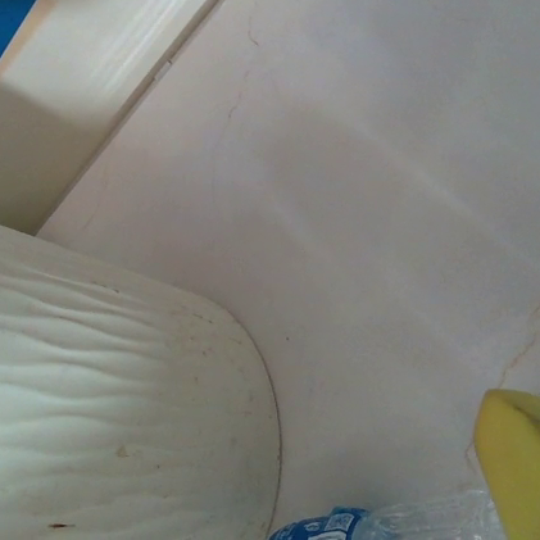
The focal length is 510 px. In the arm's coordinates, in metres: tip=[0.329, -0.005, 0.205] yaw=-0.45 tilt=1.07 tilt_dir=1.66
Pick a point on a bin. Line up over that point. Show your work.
Bin: pixel (108, 399)
Going straight down, the gripper lands at: (519, 428)
Offset right in the picture ~ -0.126 m
Offset up in the picture ~ 0.010 m
Picture right, in the arm's axes = (cos(yaw), sin(yaw)) = (cos(-0.45), sin(-0.45)) = (0.900, -0.435)
Picture up, in the arm's axes = (-sin(yaw), cos(yaw)) = (0.435, 0.900)
Move = offset right * picture right + offset up * picture up = -0.126 * (0.900, -0.435) + 0.010 * (0.435, 0.900) = (-0.109, 0.064) m
Goal = tip + move = (0.329, -0.005) + (-0.109, 0.064) = (0.220, 0.059) m
Length of the move = sqrt((-0.109)**2 + 0.064**2) = 0.126 m
Already lined up (within 0.02 m)? 0.126 >= 0.02, so no
